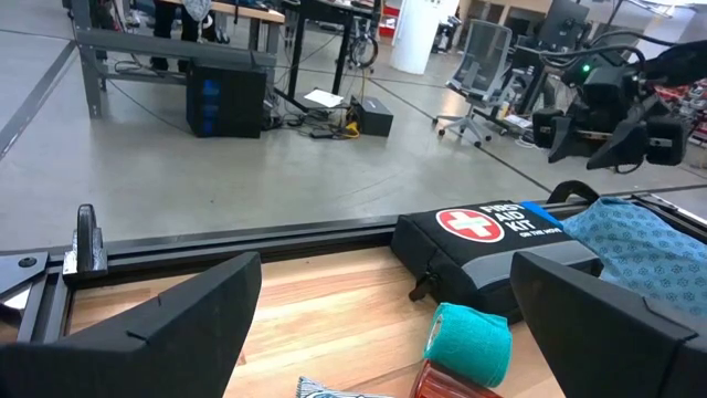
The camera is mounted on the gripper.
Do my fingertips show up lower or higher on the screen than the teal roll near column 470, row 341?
higher
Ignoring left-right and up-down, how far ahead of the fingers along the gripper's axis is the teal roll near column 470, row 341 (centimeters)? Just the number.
10.7
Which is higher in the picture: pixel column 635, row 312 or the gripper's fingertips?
the gripper's fingertips
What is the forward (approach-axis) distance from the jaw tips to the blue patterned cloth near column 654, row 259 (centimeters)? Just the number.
26.6
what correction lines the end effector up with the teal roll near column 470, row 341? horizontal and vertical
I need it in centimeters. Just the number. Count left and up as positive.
[-6.9, -12.2]
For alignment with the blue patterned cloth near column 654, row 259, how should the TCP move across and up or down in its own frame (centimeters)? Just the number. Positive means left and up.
[-33.2, -14.6]
